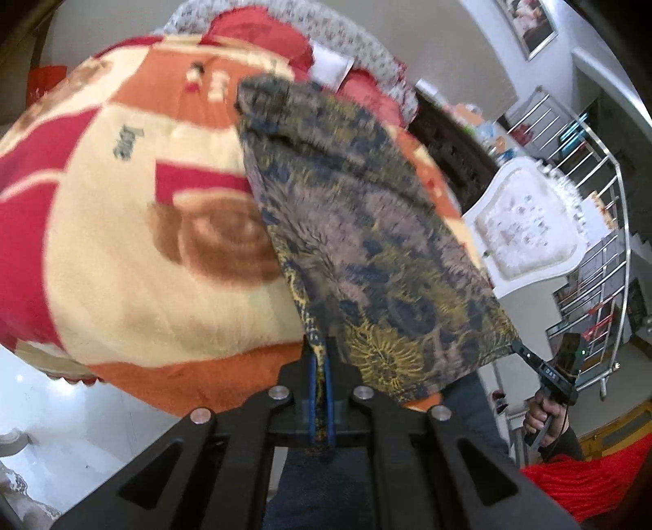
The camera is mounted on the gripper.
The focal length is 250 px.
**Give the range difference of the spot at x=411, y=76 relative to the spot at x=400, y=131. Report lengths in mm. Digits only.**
415

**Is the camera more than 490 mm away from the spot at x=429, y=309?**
No

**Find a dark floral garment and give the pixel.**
x=366, y=253

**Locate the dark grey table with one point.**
No dark grey table visible

